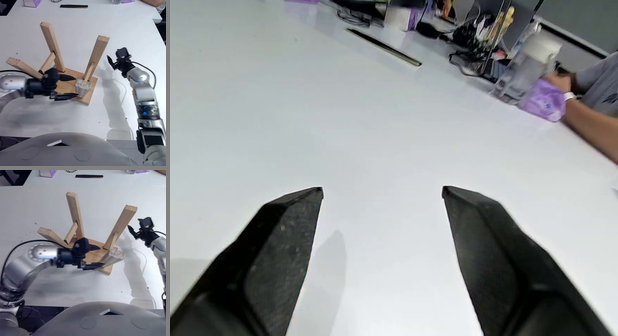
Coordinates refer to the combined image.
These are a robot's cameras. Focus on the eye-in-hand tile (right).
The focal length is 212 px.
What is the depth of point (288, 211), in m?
0.07
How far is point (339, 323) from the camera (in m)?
0.13
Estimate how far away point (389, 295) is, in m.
0.15
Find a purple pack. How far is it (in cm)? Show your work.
Pixel: (544, 98)
Opposite edges: (536, 115), (555, 87)
Size in the image = sqrt((555 - 536)^2 + (115 - 87)^2) = 34 px
Physical size ≈ 9.0 cm
Depth = focal length * physical size / size in the image = 212 * 9.0 / 34 = 56.1 cm
